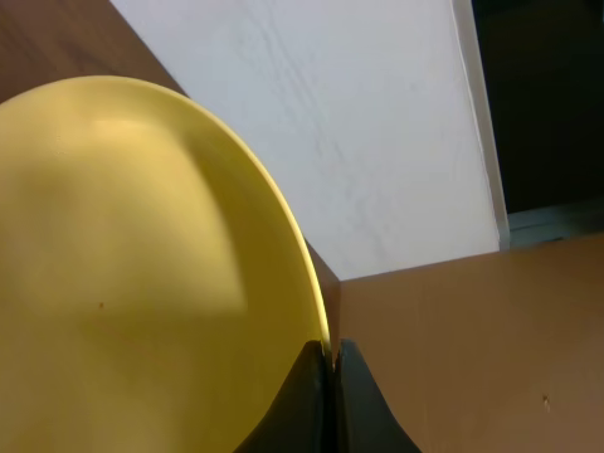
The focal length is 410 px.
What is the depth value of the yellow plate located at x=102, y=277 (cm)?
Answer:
13.3 cm
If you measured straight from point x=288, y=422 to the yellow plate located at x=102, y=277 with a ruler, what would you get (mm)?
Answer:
96 mm
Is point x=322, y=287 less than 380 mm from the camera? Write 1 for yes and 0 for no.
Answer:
0
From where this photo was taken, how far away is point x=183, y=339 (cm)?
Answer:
12.8 cm
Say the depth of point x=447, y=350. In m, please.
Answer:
0.753 m
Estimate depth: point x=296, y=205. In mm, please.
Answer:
754 mm
